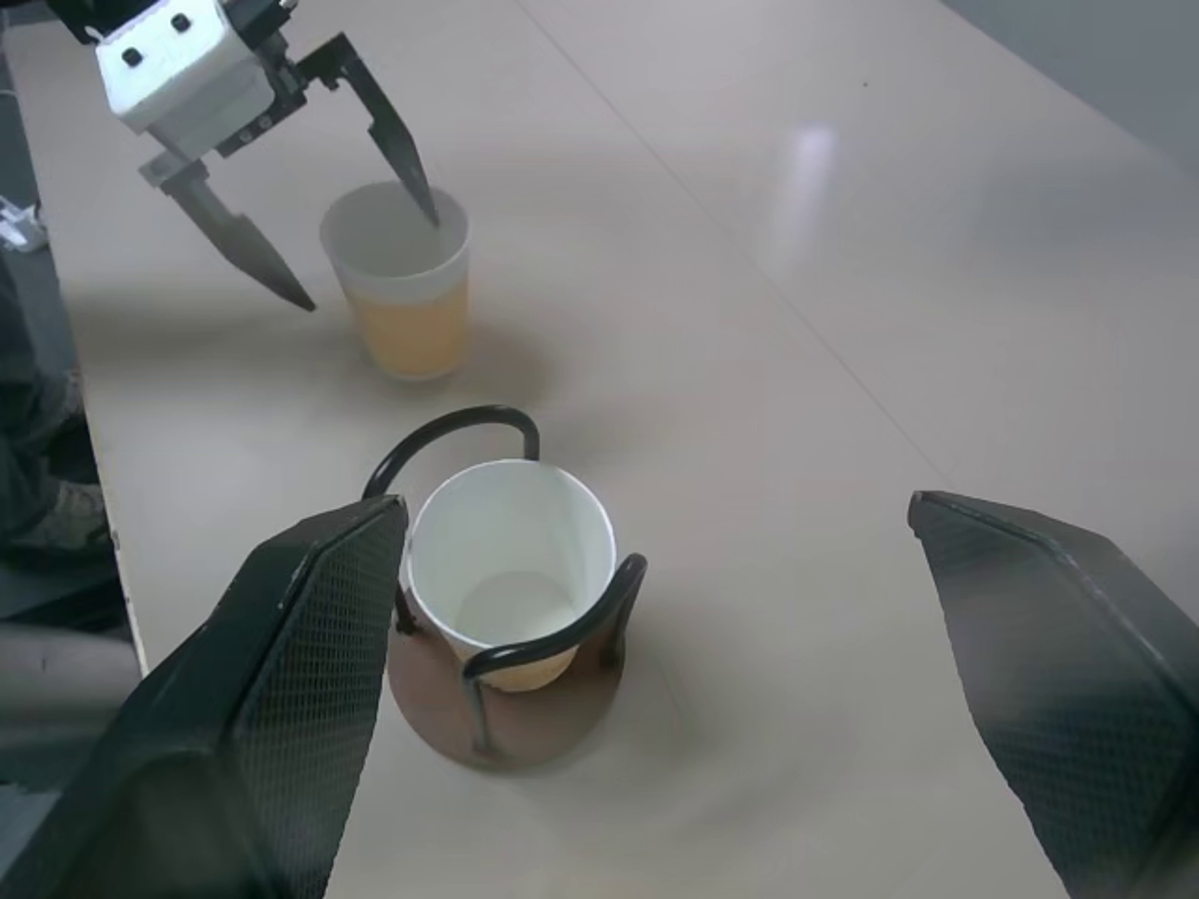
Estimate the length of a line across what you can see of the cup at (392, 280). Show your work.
True span ≈ 5.9 cm
Opposite edges: (340, 280), (467, 280)
Span in the image = 467 − 340 = 127 px
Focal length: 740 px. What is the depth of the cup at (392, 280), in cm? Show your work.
Depth = focal length × true span / span in the image = 740 × 5.9 / 127 = 34.4 cm
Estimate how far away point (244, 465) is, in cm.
36.7
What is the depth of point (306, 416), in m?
0.383
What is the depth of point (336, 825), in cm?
7.6
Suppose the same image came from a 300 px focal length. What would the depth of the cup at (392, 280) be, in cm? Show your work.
Depth = focal length × true span / span in the image = 300 × 5.9 / 127 = 13.9 cm
